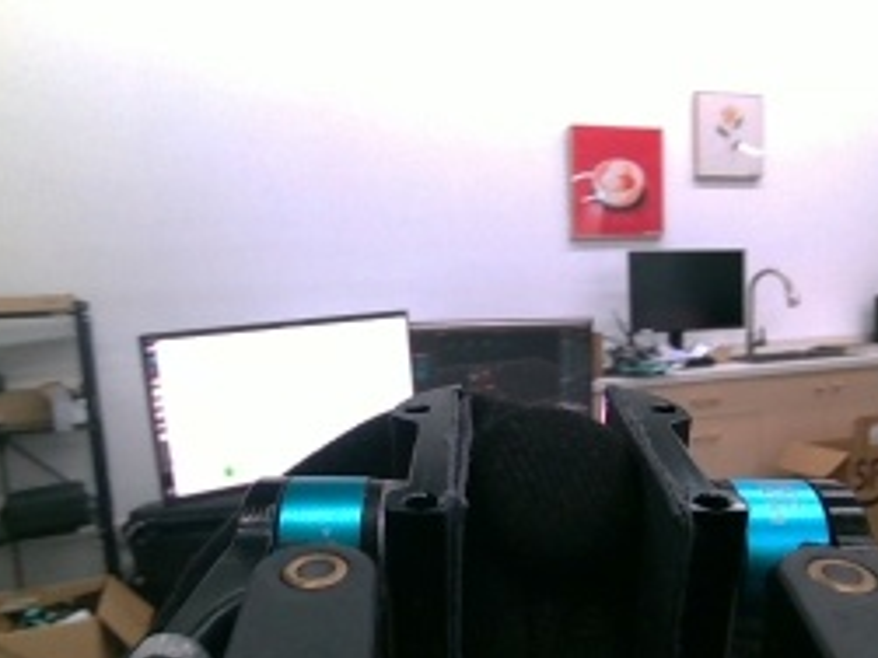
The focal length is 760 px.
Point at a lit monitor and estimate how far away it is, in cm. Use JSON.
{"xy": [278, 397], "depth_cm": 168.5}
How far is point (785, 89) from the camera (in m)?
3.61
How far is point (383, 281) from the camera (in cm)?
308.6
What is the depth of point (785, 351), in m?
3.56
